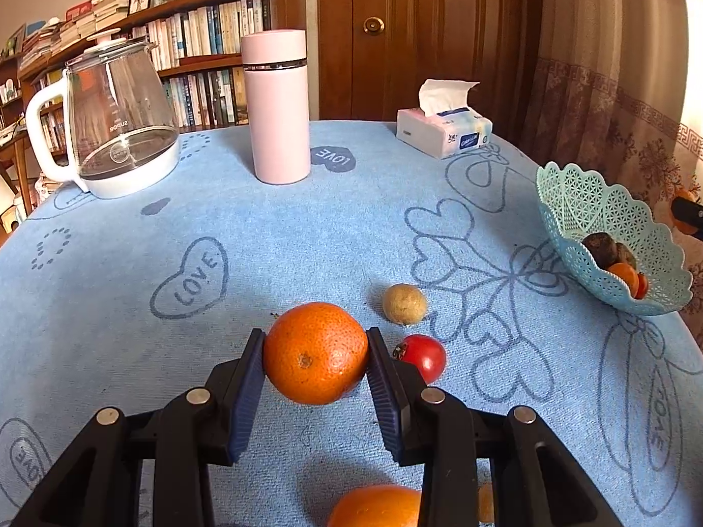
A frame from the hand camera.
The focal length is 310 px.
Taking image rows numbered from the top, is the row of the pink flask minus the row of the large orange @ x=317, y=346 positive or negative?
negative

To make space for a caption beside the red fruit @ x=421, y=351, away from the pink flask, should the image be padded on the left or right edge?
right

If the photo is flipped horizontally, on which side of the pink flask would the red fruit @ x=421, y=351 appear: right or left?
left

Would sliding the tissue pack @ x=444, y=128 a little leftward in the image bring it nearer to the large orange @ x=317, y=346?
yes

If the tissue pack were nudged slightly rightward in the image, would it get farther sideways from the large orange @ x=317, y=346?
yes

Suppose the red fruit @ x=421, y=351 and the pink flask were aligned directly in front of the lens, one behind the other. Which would hide the other, the red fruit @ x=421, y=351 or the pink flask?
the red fruit

